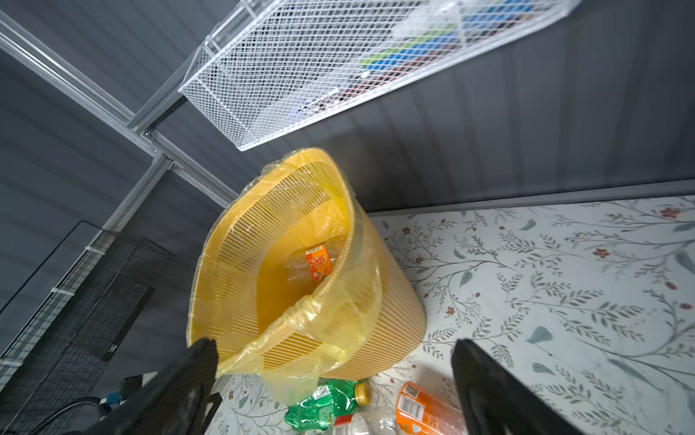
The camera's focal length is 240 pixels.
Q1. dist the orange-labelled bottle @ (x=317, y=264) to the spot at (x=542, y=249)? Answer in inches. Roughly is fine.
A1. 15 inches

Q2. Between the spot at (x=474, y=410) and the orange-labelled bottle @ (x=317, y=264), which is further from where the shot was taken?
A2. the orange-labelled bottle @ (x=317, y=264)

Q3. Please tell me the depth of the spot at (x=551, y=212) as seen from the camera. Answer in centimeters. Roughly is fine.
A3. 41 centimeters

